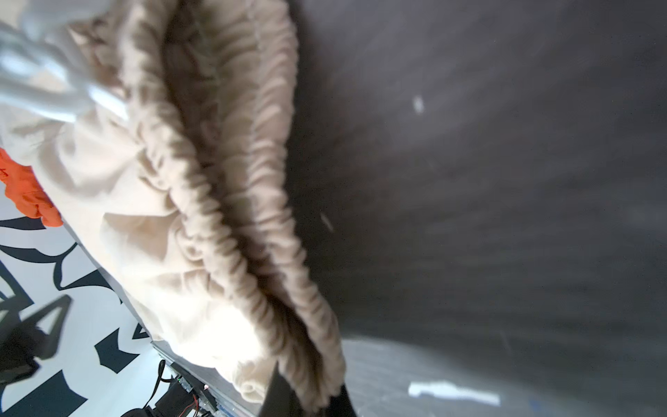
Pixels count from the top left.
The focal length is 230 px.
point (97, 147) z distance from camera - 9 cm
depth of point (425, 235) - 6 cm
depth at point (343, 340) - 11 cm
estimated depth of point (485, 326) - 6 cm
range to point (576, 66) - 4 cm
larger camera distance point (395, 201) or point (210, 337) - point (210, 337)
